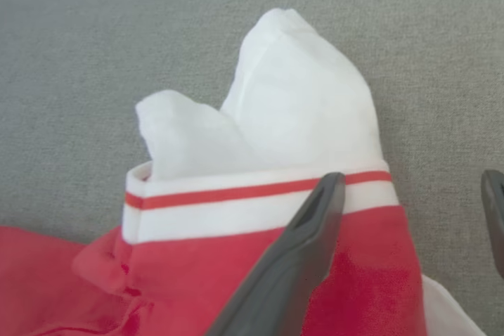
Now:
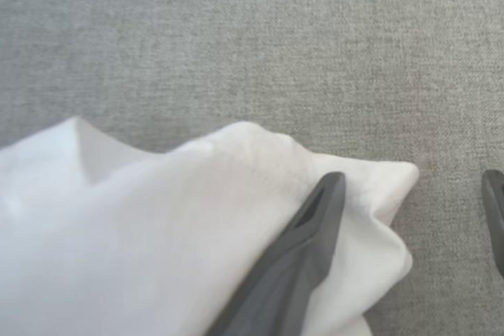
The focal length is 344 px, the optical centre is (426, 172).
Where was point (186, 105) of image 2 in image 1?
[477, 161]
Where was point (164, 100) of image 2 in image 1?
[462, 157]
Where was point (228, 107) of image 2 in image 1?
[502, 162]
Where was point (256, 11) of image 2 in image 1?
out of view
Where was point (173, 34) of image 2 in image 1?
[464, 117]
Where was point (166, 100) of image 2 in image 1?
[464, 157]
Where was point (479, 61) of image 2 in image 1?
out of view
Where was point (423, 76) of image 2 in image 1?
out of view
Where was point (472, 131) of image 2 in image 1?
out of view
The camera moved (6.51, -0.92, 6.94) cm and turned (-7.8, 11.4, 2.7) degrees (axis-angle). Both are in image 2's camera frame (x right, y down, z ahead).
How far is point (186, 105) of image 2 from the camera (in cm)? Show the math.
In image 1: (477, 161)
Lens distortion: small
Without the rotation = (477, 161) rotated by (7.8, -11.4, -2.7) degrees = (407, 113)
Parallax in x = 407 - 186 = 221 px
Pixels from centre = 407 - 426 = -19 px
Depth = (focal length · move right - pixels from centre · move ahead) / parallax = (344 · 6.51 - (-19) · 6.94) / 221 = (2239.44 - (-131.86)) / 221 = 2371.3 / 221 = 10.7 cm
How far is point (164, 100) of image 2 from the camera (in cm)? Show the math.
In image 1: (462, 157)
Lens distortion: too large to triangulate
Depth by eye ≈ 10.6 cm
